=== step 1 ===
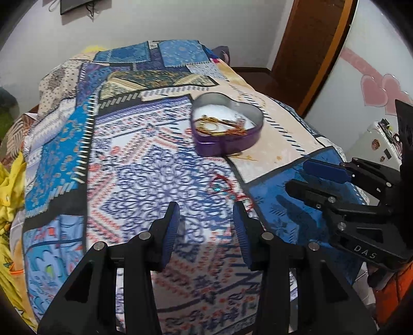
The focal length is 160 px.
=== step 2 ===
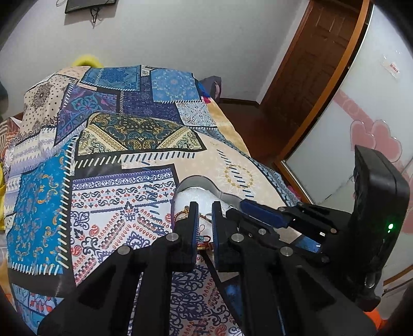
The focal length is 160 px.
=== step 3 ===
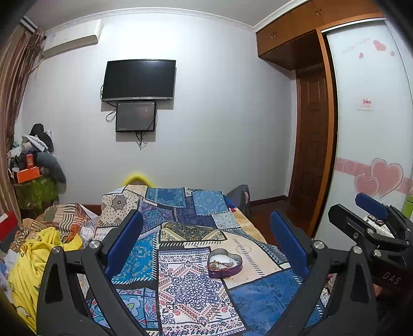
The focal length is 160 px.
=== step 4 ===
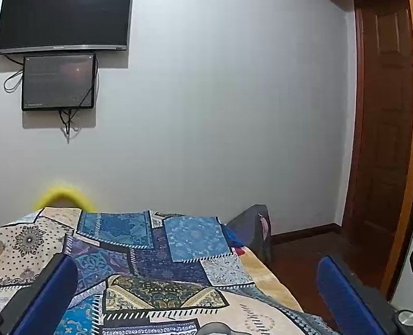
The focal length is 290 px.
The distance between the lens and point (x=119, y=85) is 149.7 cm.
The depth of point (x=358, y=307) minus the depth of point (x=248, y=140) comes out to -176.9 cm.
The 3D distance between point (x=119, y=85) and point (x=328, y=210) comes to 187.7 cm.
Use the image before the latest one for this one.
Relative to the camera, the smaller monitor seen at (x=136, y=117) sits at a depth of 133.8 cm.
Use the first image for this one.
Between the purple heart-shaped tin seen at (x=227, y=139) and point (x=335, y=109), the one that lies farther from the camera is point (x=335, y=109).
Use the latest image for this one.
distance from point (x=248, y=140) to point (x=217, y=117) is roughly 26.0 cm
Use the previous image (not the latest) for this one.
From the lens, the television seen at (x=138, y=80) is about 126.6 cm away.
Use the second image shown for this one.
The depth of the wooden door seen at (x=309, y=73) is 125.4 cm.
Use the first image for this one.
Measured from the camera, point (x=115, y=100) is 22.7 cm away.
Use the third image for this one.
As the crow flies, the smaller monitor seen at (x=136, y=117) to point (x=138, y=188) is 77.2 cm.
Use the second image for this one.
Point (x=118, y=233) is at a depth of 16.4 cm.
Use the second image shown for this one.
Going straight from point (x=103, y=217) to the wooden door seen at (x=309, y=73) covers 201.7 cm.
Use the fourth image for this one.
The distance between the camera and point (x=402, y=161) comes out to 167.2 cm.
